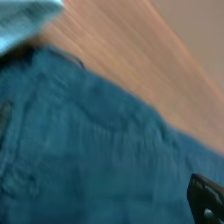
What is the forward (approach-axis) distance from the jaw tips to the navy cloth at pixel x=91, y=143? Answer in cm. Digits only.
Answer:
11
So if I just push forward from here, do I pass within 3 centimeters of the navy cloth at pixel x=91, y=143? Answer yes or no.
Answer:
No
